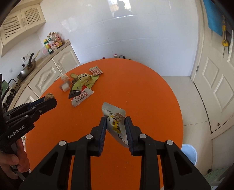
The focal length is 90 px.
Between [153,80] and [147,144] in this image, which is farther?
[153,80]

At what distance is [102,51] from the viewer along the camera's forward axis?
1047 millimetres

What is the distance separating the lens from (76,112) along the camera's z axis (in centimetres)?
22.3

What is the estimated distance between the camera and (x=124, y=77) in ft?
0.874

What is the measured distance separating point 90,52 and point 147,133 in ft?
3.925

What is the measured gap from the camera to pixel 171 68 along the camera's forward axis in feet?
3.469

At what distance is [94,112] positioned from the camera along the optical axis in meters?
0.211

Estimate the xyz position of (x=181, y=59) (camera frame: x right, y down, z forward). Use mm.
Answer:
(912, -505, 894)

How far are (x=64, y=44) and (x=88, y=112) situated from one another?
1.204m

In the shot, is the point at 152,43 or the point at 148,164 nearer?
the point at 148,164

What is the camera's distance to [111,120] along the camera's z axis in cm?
11.2

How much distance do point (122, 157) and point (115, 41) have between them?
3.591ft

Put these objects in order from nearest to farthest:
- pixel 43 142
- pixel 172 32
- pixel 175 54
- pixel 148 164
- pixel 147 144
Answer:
1. pixel 148 164
2. pixel 147 144
3. pixel 43 142
4. pixel 172 32
5. pixel 175 54

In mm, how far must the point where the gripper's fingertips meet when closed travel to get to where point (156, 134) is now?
84

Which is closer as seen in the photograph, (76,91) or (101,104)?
(101,104)

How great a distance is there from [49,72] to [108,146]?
3.135 ft

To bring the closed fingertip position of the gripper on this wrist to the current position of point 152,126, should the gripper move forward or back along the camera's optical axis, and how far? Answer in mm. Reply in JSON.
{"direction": "forward", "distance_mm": 25}

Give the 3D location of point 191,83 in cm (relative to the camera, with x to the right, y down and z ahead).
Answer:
(115.3, -19.8, 97.9)

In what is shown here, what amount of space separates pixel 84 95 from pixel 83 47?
3.489 feet

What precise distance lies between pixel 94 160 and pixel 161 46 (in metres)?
1.182

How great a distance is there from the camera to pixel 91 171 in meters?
0.121

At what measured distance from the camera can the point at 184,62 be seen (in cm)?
91.9

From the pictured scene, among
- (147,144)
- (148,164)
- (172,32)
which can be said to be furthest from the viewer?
(172,32)

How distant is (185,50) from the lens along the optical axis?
2.581 ft

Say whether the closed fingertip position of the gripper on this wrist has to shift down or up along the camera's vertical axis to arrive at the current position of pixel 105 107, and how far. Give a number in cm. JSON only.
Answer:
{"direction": "up", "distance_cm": 2.0}

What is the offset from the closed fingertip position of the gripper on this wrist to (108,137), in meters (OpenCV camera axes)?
(-0.013, 0.043, 0.034)

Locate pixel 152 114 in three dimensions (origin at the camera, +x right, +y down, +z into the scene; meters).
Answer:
(0.077, 0.037, 0.170)
